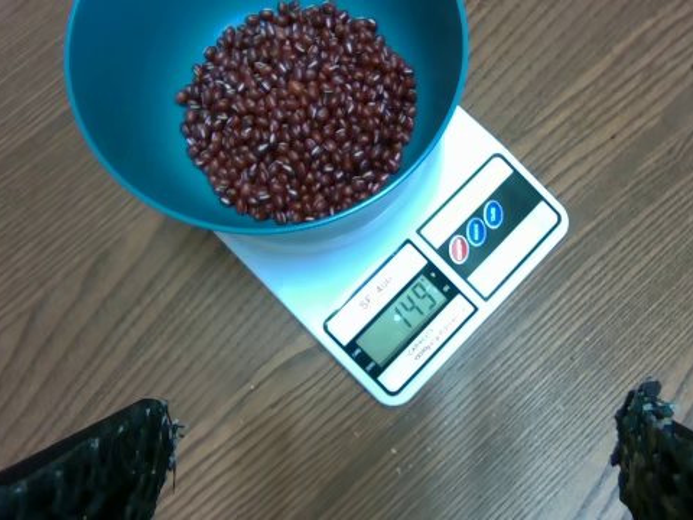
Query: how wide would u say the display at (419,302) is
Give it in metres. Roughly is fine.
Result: Approx. 0.02 m.
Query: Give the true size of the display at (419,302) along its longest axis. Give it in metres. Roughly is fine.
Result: Approx. 0.05 m.
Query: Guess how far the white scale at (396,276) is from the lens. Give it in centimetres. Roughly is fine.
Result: Approx. 26 cm.
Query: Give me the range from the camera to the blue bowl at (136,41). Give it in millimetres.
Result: Approx. 225 mm.
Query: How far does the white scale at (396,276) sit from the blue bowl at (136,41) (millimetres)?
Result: Approx. 174 mm.
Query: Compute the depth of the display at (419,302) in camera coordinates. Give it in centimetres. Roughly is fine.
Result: Approx. 26 cm.
